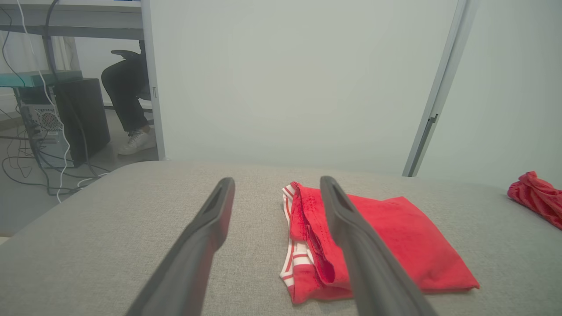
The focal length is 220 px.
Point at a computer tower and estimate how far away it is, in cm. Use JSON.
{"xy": [75, 95], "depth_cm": 120.4}
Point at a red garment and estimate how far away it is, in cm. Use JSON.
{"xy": [430, 260], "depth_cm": 24.3}
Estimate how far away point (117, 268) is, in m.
0.239
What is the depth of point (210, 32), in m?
0.673
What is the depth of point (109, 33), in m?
0.790
